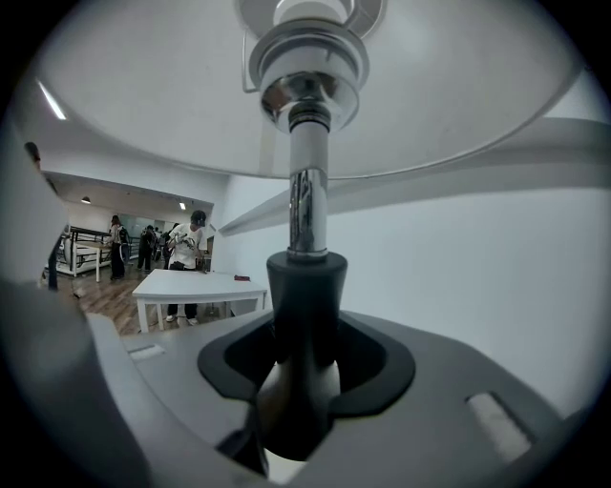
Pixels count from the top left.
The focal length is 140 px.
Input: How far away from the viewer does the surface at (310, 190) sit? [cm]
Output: 7.0cm
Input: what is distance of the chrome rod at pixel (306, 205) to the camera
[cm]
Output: 7.1cm
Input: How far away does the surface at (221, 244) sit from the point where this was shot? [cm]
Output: 283.2cm
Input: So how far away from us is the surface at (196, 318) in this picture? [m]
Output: 1.525m
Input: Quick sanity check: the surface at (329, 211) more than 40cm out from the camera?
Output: Yes
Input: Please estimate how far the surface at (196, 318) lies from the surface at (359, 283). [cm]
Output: 218.0cm
